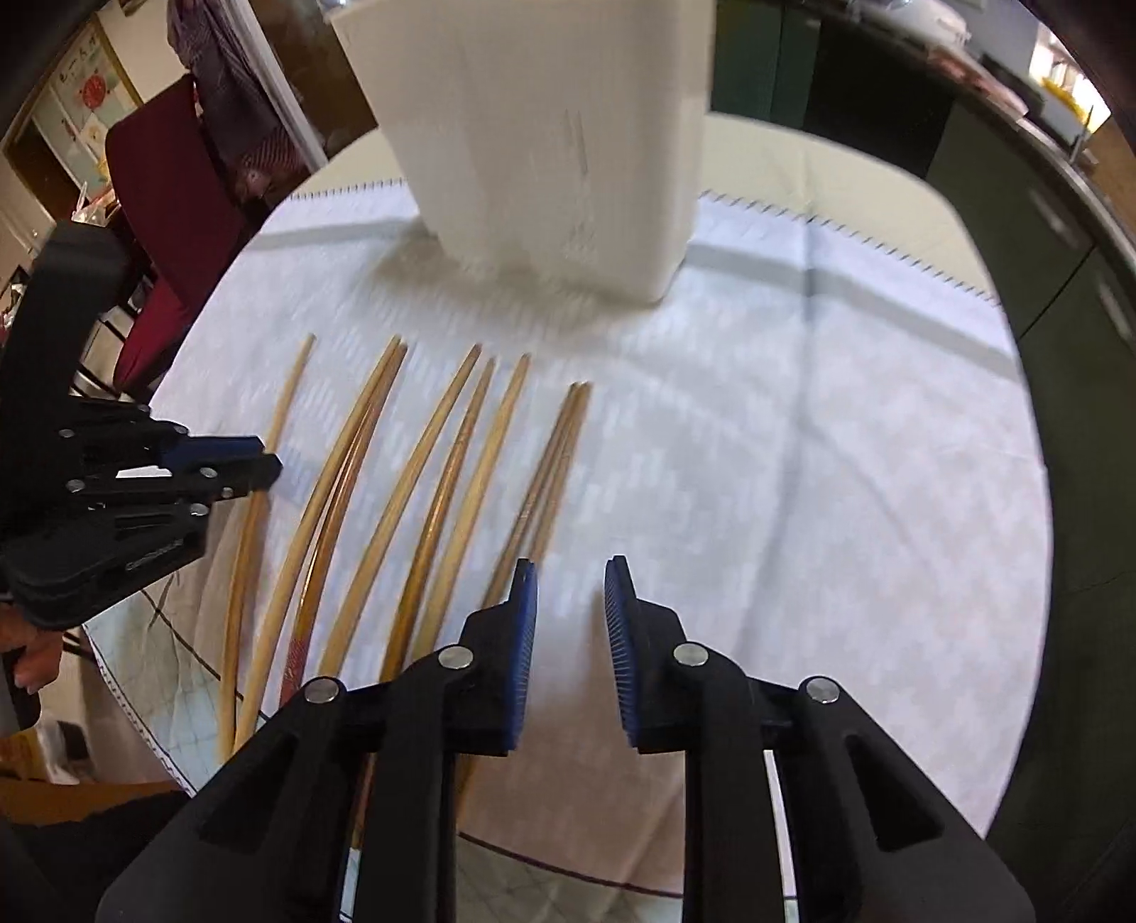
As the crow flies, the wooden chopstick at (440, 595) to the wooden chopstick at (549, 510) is 2.1 inches.
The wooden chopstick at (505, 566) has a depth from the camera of 6.1 inches.
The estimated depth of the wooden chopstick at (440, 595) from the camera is 6.1 inches.
